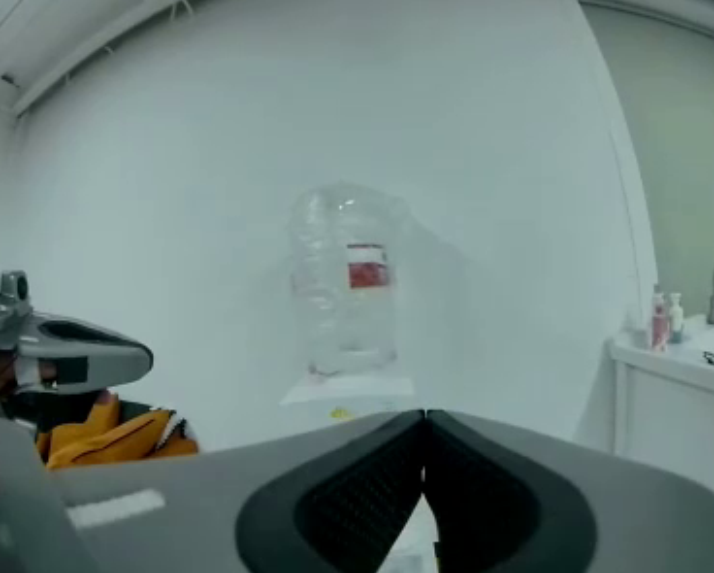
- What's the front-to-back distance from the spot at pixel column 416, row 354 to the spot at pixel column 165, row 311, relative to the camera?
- 238 millimeters.
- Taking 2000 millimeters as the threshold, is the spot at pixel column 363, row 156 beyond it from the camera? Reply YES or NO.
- NO.
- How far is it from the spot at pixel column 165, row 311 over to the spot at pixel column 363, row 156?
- 979 millimeters.
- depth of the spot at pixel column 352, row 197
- 740 millimeters.
